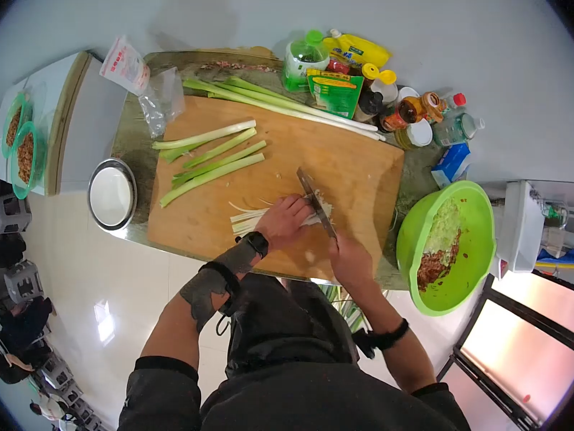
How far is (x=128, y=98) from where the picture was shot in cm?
49.2

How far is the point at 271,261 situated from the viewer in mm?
546

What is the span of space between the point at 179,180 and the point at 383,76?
1.765 ft

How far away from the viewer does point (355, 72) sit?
0.457m

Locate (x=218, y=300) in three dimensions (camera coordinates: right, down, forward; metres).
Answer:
(-0.113, 0.141, 0.335)

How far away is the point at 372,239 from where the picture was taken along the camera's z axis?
22.60 inches

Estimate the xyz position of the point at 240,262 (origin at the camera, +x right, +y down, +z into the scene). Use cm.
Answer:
(-8.8, 8.9, 41.0)

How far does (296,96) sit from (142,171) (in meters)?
0.467

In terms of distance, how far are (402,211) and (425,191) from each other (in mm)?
123

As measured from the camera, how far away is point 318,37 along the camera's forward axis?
0.320 m

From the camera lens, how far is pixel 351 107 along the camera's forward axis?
47.0 centimetres

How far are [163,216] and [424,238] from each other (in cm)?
63.6

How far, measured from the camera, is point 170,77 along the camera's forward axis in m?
0.480

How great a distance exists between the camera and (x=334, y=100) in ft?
1.526

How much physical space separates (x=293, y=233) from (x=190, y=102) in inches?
16.89

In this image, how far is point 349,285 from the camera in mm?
407

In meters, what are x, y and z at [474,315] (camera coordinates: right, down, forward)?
(2.023, 1.087, 1.548)

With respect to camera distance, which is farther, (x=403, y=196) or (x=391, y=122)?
(x=403, y=196)

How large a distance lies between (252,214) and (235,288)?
0.654ft

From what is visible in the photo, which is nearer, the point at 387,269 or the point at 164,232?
the point at 164,232
